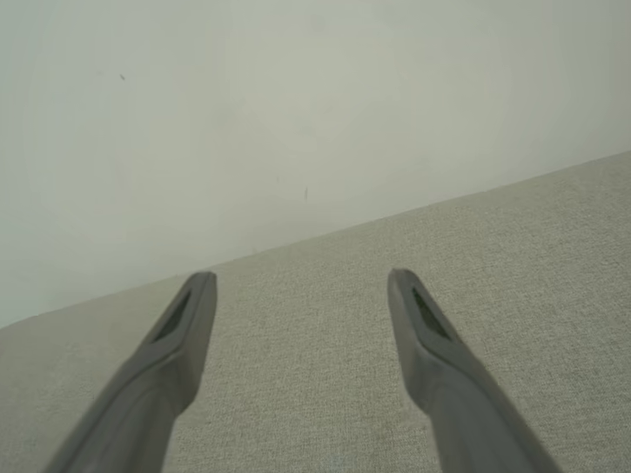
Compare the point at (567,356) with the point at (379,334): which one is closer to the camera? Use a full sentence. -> Of the point at (567,356) and the point at (379,334), nearest the camera position is the point at (567,356).
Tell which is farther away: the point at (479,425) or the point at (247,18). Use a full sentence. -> Checking the point at (479,425) against the point at (247,18), the farther from the camera turns out to be the point at (247,18).
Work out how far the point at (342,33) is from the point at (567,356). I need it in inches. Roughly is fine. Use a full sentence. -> distance from the point at (342,33) to the point at (567,356) is roughly 18 inches
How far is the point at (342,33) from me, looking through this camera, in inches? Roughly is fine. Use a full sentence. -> In this image, the depth of the point at (342,33) is roughly 21 inches.
